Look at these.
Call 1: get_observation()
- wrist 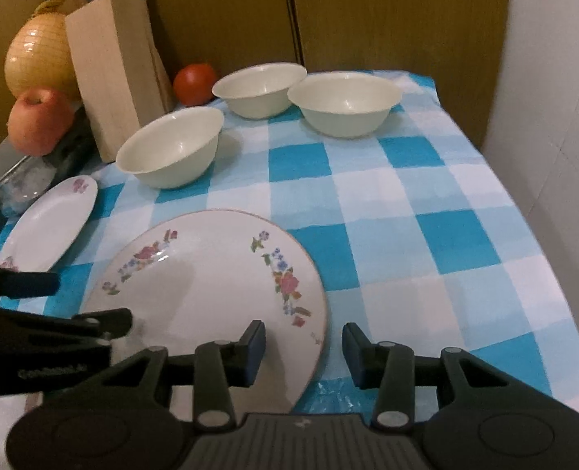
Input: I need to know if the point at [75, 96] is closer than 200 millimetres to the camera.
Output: No
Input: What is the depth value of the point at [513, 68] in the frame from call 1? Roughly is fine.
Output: Approximately 369 millimetres
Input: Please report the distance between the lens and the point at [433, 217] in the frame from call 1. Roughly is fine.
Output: Approximately 217 millimetres
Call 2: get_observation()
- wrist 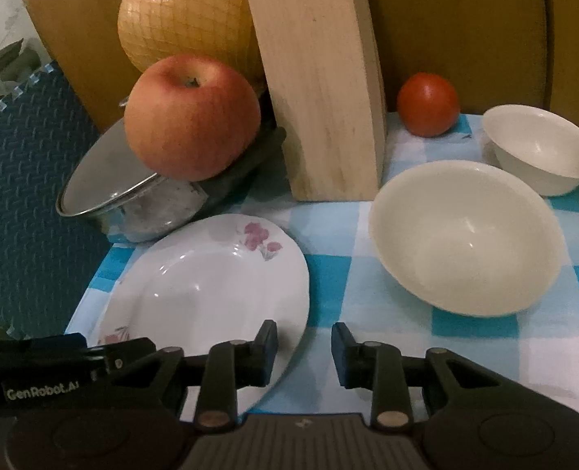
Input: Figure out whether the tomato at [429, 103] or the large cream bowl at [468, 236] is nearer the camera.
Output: The large cream bowl
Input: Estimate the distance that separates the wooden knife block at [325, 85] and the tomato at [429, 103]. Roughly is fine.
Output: Approximately 123 millimetres
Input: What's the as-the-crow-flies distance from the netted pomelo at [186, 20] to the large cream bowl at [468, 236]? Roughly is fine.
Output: Approximately 256 millimetres
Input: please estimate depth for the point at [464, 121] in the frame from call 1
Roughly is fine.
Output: Approximately 497 millimetres
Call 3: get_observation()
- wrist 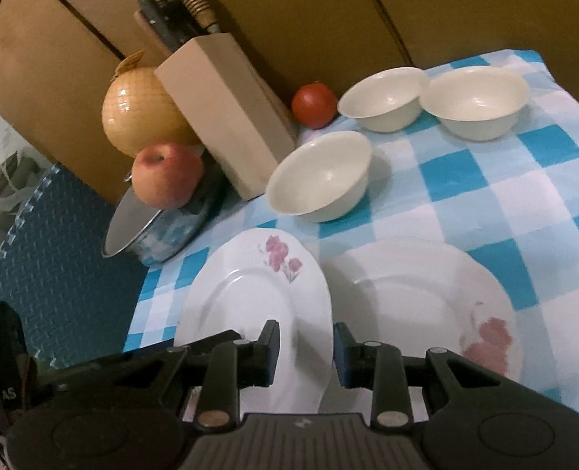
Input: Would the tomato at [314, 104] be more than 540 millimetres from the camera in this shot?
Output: No
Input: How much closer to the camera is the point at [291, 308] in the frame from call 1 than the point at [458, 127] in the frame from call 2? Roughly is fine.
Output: 107 millimetres
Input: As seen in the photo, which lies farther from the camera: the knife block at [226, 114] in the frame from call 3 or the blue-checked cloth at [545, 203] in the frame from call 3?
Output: The knife block
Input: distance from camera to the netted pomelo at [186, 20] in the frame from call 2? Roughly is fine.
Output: Approximately 177 millimetres
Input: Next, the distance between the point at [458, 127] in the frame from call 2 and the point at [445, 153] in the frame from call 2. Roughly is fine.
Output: Approximately 58 millimetres
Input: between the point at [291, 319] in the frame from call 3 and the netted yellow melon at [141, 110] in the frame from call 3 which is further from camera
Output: The netted yellow melon at [141, 110] in the frame from call 3
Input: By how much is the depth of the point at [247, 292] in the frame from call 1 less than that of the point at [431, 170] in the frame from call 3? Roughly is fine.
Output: 74 millimetres
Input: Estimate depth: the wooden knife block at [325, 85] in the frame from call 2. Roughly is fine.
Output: Approximately 191 millimetres
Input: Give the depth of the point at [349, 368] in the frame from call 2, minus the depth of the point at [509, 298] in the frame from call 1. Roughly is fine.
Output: -70 millimetres
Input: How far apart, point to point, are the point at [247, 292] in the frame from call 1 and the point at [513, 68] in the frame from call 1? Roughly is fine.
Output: Approximately 567 millimetres
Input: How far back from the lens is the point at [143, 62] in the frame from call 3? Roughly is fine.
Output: Approximately 384 millimetres
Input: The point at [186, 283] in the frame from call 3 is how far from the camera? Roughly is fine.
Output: Approximately 383 millimetres
